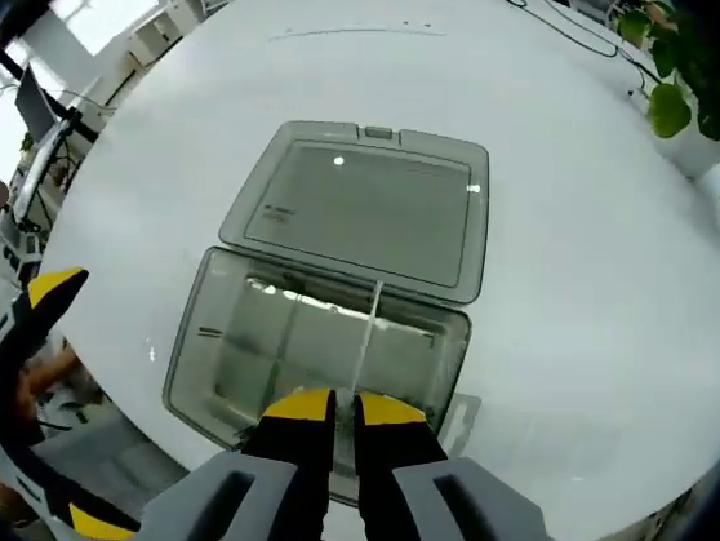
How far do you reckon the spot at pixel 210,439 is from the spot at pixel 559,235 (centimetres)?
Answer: 27.7 cm
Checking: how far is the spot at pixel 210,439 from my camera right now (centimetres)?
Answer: 12.0 cm
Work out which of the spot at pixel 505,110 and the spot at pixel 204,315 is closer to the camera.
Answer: the spot at pixel 204,315
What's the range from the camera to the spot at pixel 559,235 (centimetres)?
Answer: 17.1 cm
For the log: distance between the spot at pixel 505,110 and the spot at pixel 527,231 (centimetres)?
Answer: 13.5 cm
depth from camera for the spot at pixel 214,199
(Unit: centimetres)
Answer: 22.4 cm
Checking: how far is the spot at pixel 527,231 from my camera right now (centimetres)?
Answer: 17.6 cm
